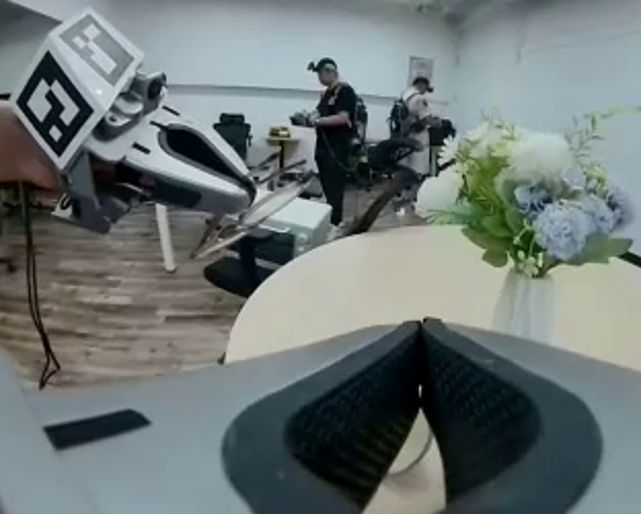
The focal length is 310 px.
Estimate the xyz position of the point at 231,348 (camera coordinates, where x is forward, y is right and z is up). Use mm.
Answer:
(540, -147, -149)

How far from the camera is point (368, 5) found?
141.90 inches

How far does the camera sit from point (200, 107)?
4.250 meters

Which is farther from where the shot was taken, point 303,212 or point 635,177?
point 635,177

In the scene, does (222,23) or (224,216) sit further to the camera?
(222,23)

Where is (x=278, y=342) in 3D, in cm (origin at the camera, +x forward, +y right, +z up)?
(55.3, -7.2, -14.1)

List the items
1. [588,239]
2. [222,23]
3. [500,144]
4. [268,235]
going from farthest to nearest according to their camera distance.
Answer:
[222,23] → [268,235] → [500,144] → [588,239]

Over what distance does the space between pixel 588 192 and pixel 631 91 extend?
2882 mm

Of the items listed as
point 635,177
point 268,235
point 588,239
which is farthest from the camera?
point 635,177

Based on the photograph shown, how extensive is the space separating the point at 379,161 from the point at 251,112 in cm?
388.6

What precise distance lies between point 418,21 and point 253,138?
10.259ft

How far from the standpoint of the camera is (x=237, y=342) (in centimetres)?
55.4

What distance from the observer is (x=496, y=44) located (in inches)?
120.15

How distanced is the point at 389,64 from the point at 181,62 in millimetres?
3062

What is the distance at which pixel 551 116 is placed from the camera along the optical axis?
2.401 metres

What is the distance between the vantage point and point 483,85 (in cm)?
349.5

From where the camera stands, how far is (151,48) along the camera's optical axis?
12.484 ft

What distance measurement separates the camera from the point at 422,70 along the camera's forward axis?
4.061 m

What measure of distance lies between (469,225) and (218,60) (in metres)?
4.837

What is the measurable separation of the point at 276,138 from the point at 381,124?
1.608m

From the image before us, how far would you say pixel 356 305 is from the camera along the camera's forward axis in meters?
0.643

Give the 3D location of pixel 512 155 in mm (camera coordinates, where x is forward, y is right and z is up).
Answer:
(223, 164, 83)

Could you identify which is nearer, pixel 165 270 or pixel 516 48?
pixel 165 270
